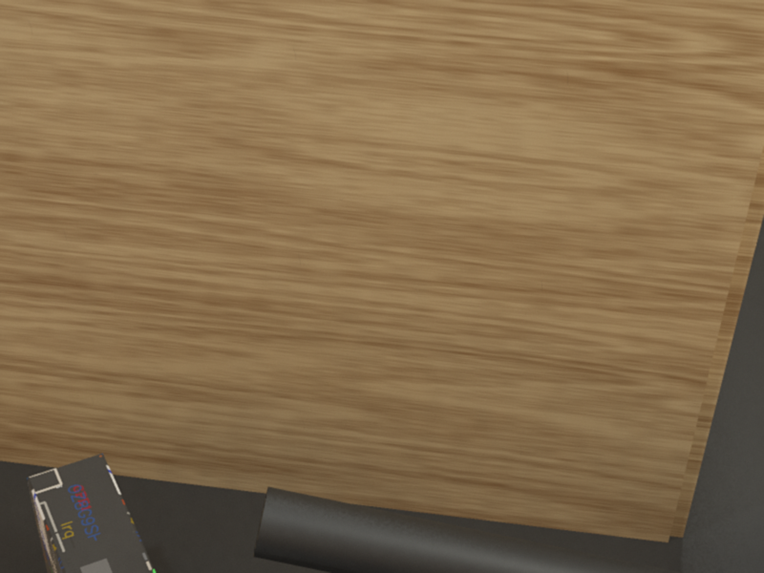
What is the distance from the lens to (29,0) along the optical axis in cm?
45.3

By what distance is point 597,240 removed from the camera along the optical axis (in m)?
0.484

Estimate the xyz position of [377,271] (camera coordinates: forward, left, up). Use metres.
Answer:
(0.507, 0.002, 0.005)

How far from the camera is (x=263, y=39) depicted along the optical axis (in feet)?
1.477

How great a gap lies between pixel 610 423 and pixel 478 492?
67mm

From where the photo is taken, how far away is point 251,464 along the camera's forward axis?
0.585 m

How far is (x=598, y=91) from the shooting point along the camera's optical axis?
1.461 feet

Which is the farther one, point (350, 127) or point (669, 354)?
point (669, 354)

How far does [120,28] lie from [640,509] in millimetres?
276

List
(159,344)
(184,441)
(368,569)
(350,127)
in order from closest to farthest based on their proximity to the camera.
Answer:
(368,569), (350,127), (159,344), (184,441)

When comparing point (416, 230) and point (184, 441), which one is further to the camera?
point (184, 441)

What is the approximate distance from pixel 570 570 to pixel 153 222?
0.619 ft

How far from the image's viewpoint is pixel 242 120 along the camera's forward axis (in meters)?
0.472

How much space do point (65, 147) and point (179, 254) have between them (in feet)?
0.184

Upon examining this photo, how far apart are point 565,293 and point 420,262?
0.052 m

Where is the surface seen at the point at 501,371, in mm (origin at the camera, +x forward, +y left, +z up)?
(530, -44, -31)

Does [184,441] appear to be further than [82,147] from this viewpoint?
Yes

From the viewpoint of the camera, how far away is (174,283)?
524 mm

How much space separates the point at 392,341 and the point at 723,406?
0.613 ft

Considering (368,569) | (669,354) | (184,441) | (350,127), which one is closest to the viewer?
(368,569)

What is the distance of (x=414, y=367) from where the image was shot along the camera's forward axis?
0.535m

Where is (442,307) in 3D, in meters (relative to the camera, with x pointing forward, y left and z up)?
(0.514, -0.022, -0.007)

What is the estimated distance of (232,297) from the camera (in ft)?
1.723
